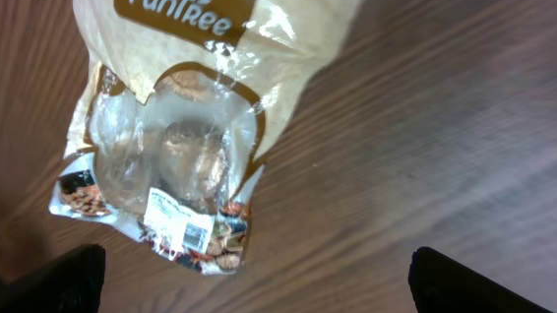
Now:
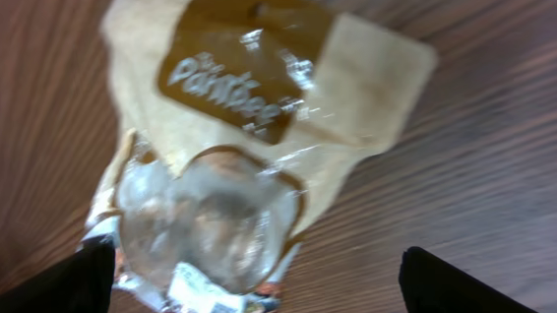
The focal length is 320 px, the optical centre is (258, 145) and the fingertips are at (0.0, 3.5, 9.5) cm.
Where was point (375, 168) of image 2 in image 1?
[326, 83]
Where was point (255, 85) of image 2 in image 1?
out of view
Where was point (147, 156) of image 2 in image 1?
[115, 88]
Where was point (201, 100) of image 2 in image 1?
[158, 17]
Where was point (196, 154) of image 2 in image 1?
[158, 76]
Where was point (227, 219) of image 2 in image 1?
[192, 139]
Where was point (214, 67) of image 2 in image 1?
out of view
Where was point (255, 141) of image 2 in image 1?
[211, 55]
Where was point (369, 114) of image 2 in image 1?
[316, 22]
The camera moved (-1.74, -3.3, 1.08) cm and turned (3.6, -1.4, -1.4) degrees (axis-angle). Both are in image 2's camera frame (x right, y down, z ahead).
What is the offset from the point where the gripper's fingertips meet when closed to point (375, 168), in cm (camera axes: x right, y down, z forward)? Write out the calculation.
In image 1: (326, 83)
Lens distortion: small
Corrected for the turn = (326, 83) rotated by (-3.6, 1.4, 1.4) degrees = (335, 105)
Parallax in y = 105 - 168 = -63 px
Pixels from centre = 105 - 145 = -40 px
Depth = (focal length · move down - pixels from centre · move ahead) / parallax = (320 · (-3.3) - (-40) · 1.08) / (-63) = (-1056 - (-43.2)) / (-63) = -1012.8 / (-63) = 16.1 cm
Right of the camera = (x - centre x) · depth / focal length = (375 - 258) · 16.1 / 320 = 5.9 cm
Down from the camera = (y - centre y) · depth / focal length = (168 - 145) · 16.1 / 320 = 1.2 cm
From the fingertips = (right, down, depth) - fingertips = (5.9, 1.2, 16.1) - (0.0, 3.5, 9.5) = (5.9, -2.3, 6.6) cm
If I closed now, would that point be between the fingertips? no
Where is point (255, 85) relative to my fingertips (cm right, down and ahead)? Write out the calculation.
In image 1: out of view, so can't triangulate
Estimated depth ≈ 14.4 cm
Right of the camera = (x - centre x) · depth / focal length = (255 - 258) · 14.4 / 320 = -0.1 cm
Down from the camera = (y - centre y) · depth / focal length = (85 - 145) · 14.4 / 320 = -2.7 cm
From the fingertips = (right, down, depth) - fingertips = (-0.1, -2.7, 14.4) - (0.0, 3.5, 9.5) = (-0.1, -6.2, 4.9) cm
If I closed now, would that point be between the fingertips? no
